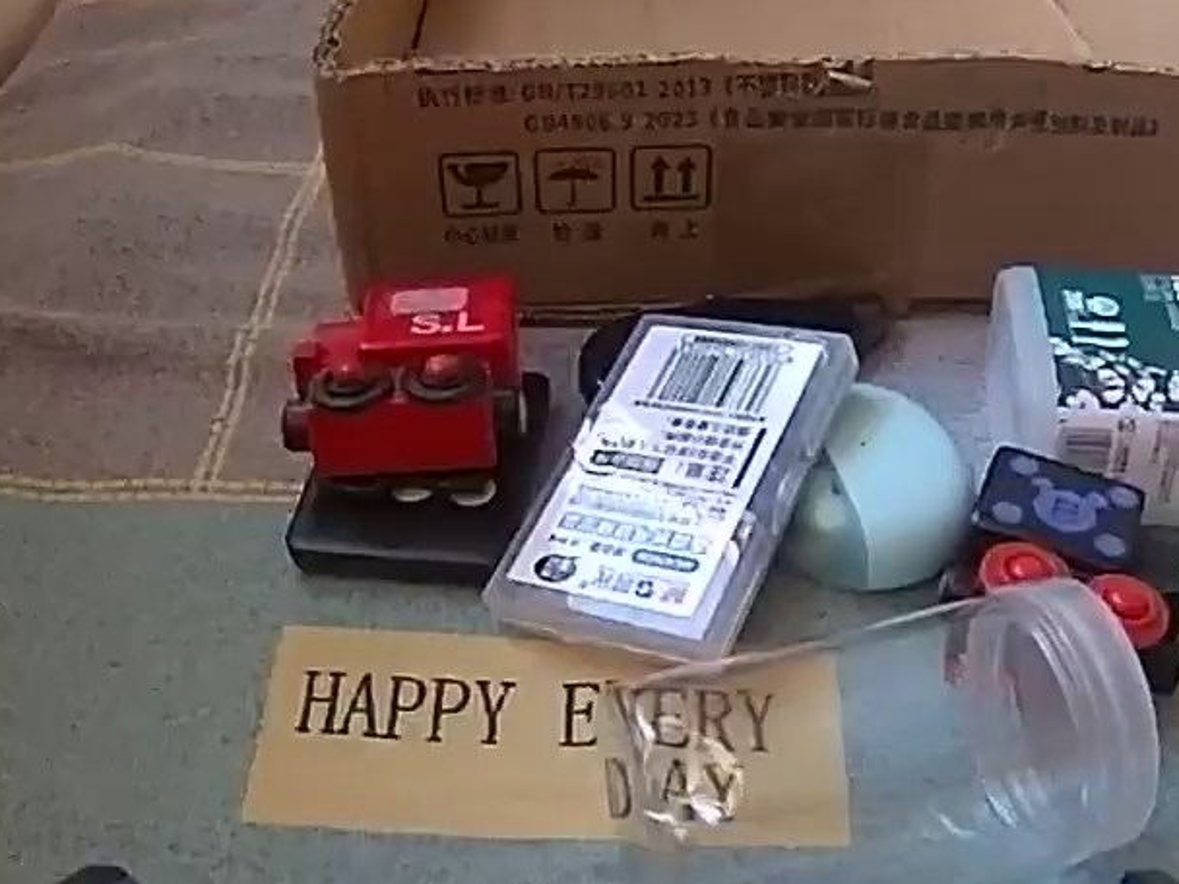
> I'd like to know the width of the red toy train at [412, 388].
51 millimeters.
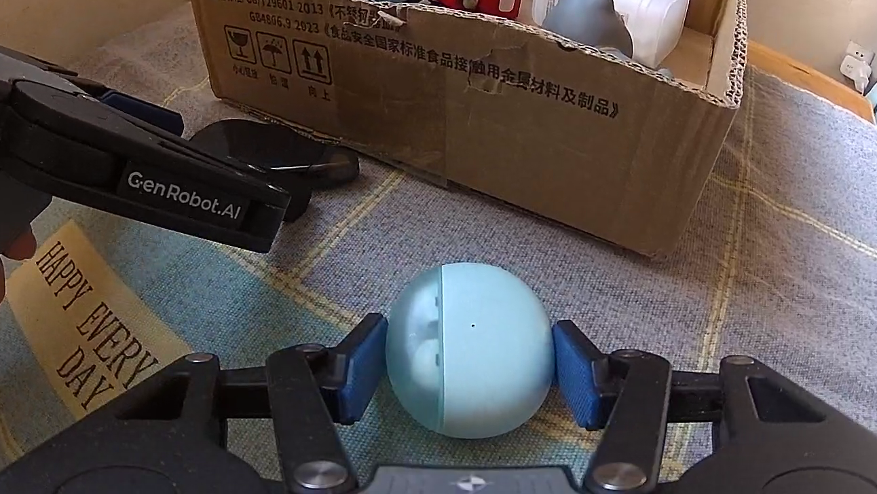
> I'd like to know the width of the smooth pale-blue egg-shaped ball at [471, 360].
43 millimeters.
